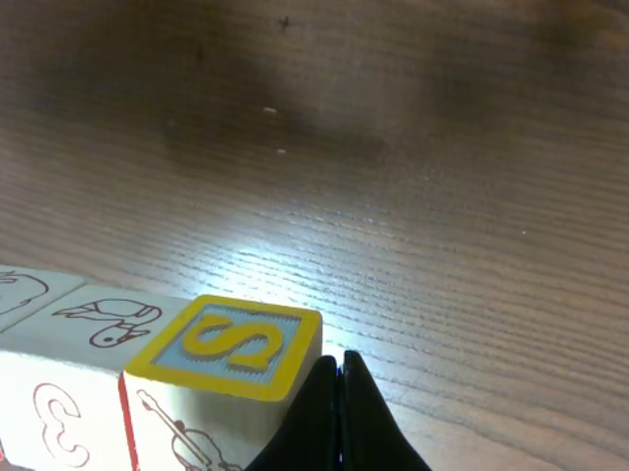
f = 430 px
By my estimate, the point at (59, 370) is 7 cm from the camera.
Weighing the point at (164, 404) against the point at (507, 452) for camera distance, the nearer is the point at (164, 404).
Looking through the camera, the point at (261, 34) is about 17 cm away.
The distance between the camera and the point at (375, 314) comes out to 18 cm.
